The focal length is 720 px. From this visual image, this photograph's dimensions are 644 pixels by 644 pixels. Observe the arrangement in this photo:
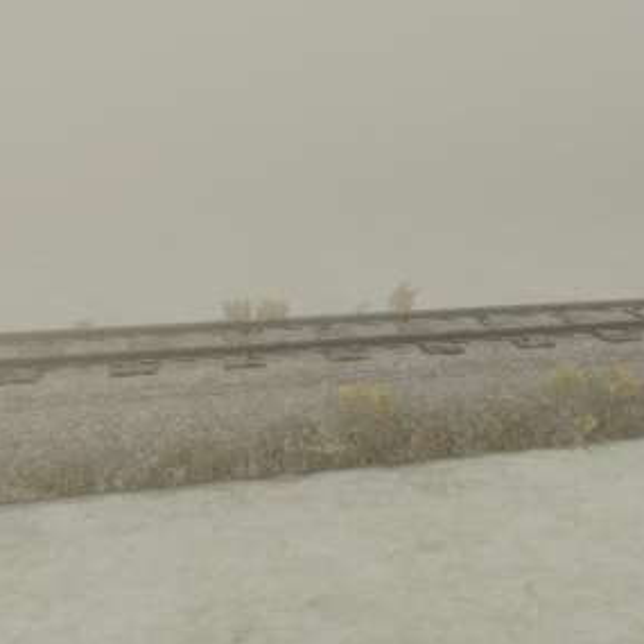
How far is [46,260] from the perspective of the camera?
29031mm

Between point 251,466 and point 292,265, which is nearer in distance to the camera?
point 251,466

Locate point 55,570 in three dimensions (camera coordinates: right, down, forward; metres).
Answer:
(-2.51, 2.33, 7.86)

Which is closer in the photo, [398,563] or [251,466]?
[398,563]

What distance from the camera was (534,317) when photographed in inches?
495

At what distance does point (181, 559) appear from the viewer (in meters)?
8.00

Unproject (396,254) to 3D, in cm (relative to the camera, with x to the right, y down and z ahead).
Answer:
(330, -300, 3060)

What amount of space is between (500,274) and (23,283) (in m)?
15.9

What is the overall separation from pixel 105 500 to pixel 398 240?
27.7 metres

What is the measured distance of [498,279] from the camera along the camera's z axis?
80.8 ft

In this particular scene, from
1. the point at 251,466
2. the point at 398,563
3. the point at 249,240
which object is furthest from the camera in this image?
the point at 249,240

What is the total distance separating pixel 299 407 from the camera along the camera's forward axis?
9022mm

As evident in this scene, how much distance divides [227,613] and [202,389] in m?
3.10

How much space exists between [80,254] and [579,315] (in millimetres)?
23290

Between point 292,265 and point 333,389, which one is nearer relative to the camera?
point 333,389

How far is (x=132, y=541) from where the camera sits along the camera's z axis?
26.6ft

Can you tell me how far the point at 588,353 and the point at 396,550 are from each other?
430 cm

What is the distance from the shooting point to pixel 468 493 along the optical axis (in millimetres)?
8623

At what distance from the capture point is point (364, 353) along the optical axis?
1038 cm

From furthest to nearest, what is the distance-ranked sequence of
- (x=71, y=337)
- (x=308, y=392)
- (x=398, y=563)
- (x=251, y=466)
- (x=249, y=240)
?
(x=249, y=240), (x=71, y=337), (x=308, y=392), (x=251, y=466), (x=398, y=563)
